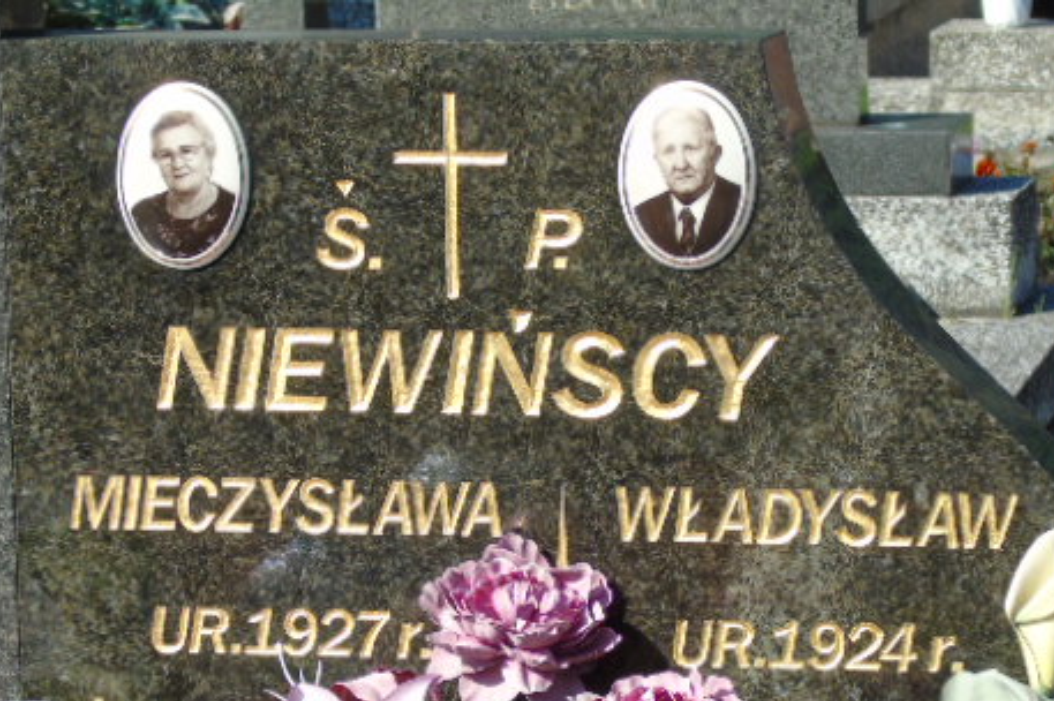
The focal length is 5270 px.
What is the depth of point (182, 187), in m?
3.309
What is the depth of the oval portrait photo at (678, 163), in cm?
331.7
